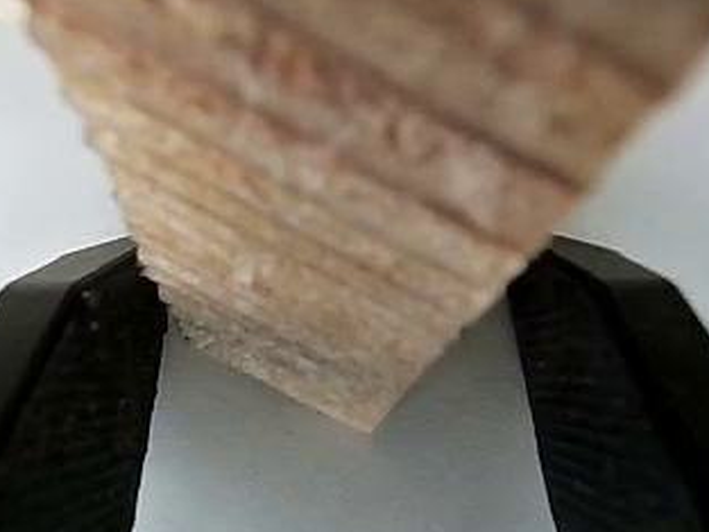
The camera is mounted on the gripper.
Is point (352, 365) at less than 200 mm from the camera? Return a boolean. true
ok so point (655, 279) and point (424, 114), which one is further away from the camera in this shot point (655, 279)
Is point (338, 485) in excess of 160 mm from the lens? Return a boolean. false
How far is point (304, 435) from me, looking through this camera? 93 mm
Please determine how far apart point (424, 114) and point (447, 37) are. 7 mm
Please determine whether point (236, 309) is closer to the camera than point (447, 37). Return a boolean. false
